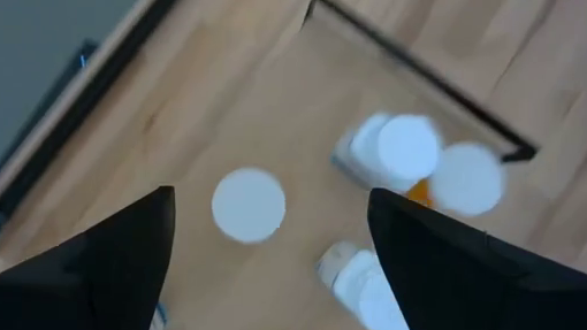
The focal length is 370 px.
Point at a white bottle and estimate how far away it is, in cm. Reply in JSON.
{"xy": [349, 267], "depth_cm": 23.0}
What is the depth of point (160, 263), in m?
0.09
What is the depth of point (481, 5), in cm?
47.4
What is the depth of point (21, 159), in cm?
42.5
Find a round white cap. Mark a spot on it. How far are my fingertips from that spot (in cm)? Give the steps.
Where the fingertips would meet: at (279, 208), depth ~ 11.0 cm
Round white cap: at (249, 199), depth ~ 22.7 cm
Ahead = object depth - fingertip depth = 22.7 - 11.0 = 11.7 cm
Right of the fingertips ~ -0.8 cm
Down from the fingertips ~ 1.5 cm
Distance = sqrt(ahead**2 + right**2 + down**2) = sqrt(11.7**2 + (-0.8)**2 + 1.5**2) = 11.8 cm
